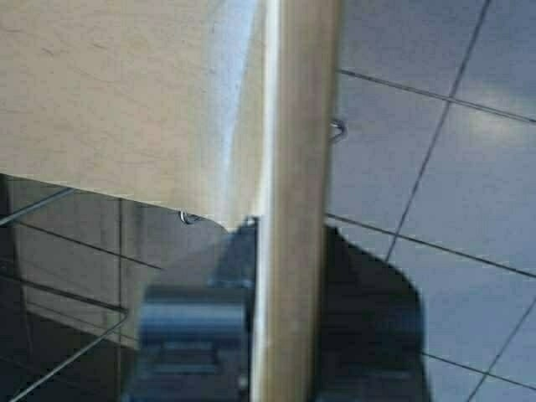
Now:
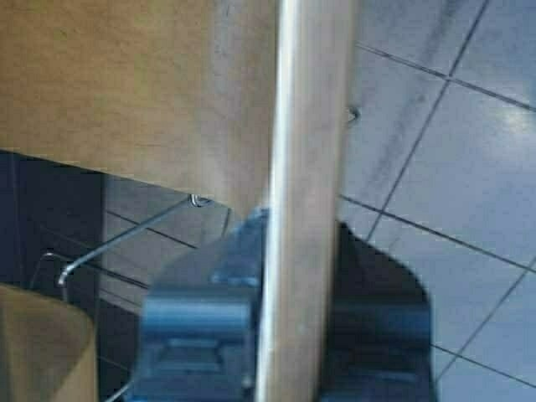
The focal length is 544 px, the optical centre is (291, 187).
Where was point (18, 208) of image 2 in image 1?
out of view
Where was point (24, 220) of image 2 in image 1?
out of view
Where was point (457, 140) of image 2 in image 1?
[361, 114]
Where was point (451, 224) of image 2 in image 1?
[373, 201]
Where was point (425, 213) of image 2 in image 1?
[345, 192]
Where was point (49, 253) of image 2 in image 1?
out of view
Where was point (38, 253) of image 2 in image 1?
out of view
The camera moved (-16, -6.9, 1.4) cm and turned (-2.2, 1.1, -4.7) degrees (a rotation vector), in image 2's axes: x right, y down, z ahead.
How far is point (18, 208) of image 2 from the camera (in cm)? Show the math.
Same point in image 1: out of view, so can't triangulate
Estimated depth ~ 115.2 cm
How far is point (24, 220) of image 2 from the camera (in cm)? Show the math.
Same point in image 1: out of view, so can't triangulate
Estimated depth ~ 117.1 cm
